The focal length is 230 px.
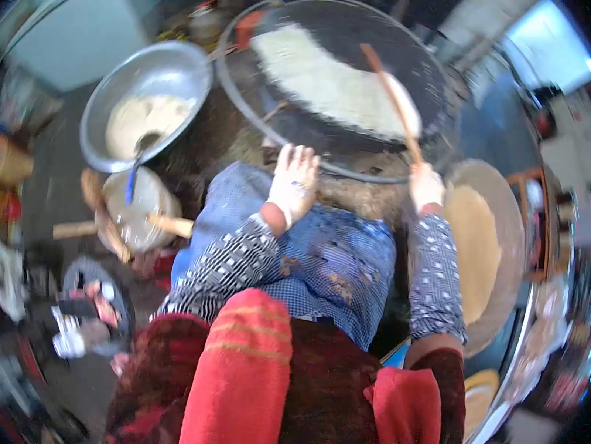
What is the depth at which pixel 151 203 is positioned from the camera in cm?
57.5

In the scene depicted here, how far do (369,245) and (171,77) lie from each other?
946 millimetres

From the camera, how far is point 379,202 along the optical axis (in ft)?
3.42

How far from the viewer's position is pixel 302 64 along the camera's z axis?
47.4cm

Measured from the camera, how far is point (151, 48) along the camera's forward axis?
598 millimetres

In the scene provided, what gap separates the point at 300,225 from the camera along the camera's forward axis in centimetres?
54.3

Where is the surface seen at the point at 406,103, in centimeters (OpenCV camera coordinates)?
(27.8, -29.1, 45.7)

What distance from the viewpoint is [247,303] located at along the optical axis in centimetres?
25.1

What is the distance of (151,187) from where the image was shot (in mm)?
557

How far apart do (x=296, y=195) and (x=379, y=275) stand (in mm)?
309

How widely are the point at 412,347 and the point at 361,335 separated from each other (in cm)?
18.0

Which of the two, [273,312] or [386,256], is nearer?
[273,312]

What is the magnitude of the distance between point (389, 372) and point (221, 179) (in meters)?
0.50

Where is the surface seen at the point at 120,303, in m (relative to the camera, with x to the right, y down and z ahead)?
(-0.438, 0.209, 0.419)

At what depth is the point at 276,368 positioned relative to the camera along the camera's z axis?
170 millimetres

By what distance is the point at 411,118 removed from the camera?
1.511 ft

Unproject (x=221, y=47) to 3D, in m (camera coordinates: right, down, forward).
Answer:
(-0.206, -0.508, 0.491)

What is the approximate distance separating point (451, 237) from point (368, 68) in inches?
18.76

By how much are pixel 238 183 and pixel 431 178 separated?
0.44m
